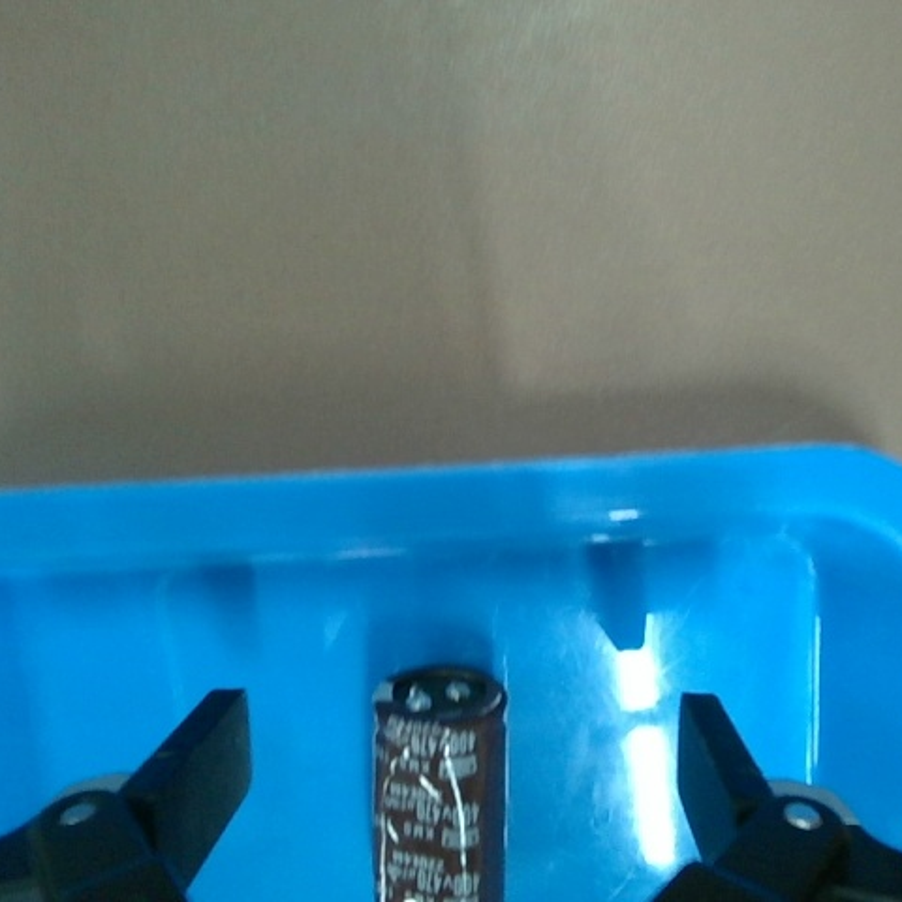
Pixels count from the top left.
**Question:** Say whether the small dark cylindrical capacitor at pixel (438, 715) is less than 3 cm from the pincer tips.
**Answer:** yes

